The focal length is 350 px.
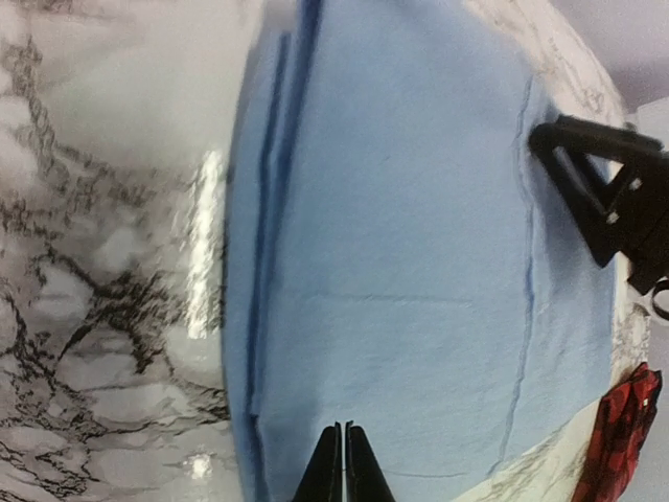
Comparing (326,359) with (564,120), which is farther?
(564,120)

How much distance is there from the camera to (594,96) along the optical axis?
11.75 inches

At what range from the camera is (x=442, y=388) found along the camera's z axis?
14.3 centimetres

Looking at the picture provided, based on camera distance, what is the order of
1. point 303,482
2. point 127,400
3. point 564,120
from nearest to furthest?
point 303,482 → point 127,400 → point 564,120

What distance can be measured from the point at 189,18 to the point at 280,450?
0.16 meters

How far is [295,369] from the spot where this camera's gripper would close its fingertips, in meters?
0.03

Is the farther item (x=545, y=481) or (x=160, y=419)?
(x=545, y=481)

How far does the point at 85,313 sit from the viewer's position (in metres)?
0.09

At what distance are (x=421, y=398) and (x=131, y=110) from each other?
153 mm

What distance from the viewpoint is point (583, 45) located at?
303mm

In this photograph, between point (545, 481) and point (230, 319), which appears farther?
point (545, 481)

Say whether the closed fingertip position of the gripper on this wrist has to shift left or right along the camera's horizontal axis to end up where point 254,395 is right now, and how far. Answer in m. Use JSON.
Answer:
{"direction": "left", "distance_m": 0.031}

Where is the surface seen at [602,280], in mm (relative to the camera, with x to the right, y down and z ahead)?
(248, 21, 272)

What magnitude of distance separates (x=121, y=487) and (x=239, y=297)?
0.08 metres

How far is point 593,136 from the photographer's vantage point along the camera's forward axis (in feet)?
0.46

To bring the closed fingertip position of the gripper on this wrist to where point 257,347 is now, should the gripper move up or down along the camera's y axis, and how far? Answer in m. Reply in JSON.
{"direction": "up", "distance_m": 0.023}

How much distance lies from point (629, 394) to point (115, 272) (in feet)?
1.72

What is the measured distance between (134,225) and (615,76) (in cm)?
61.9

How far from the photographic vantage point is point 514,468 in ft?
0.68

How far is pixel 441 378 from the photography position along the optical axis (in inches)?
5.61

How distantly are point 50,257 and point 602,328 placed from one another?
40.1cm

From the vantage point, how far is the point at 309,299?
11.5 centimetres

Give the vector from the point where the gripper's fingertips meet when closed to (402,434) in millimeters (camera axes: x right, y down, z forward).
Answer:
(25, 21, 42)

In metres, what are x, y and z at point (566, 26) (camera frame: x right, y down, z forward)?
(0.249, -0.256, 0.277)

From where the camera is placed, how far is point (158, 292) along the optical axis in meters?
0.10

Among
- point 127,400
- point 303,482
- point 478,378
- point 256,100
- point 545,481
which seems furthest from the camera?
point 545,481

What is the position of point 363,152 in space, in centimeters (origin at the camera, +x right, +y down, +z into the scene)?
(0.8, -4.0, 13.0)
